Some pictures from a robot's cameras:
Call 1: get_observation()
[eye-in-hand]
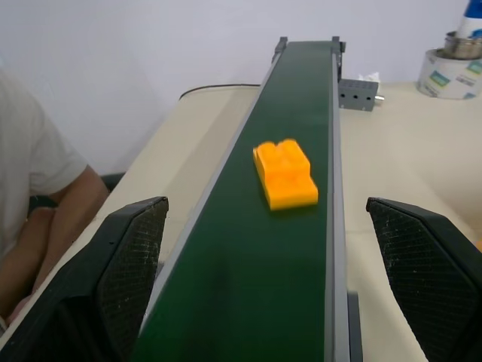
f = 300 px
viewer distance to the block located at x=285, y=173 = 182 millimeters
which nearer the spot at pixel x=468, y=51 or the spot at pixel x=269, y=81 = The spot at pixel x=269, y=81
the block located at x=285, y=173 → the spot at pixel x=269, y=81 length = 217 millimeters
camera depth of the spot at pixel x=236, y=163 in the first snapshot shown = 218 millimeters
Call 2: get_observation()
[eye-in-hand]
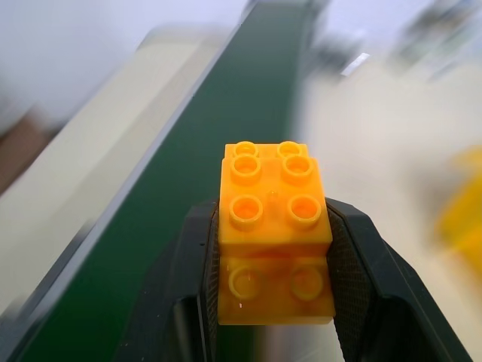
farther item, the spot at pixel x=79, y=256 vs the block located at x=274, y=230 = The spot at pixel x=79, y=256
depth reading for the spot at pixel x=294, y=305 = 79 millimeters
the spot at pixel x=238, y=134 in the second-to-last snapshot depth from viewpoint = 256 millimeters
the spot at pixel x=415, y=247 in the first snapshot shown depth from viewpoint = 76 millimeters
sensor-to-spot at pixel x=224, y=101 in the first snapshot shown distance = 525 millimeters
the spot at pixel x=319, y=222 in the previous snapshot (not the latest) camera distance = 167 millimeters
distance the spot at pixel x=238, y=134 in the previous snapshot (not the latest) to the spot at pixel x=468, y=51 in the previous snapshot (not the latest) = 420 millimeters
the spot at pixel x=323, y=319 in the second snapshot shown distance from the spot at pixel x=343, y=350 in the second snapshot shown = 9 millimeters
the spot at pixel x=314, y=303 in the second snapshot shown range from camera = 78 millimeters
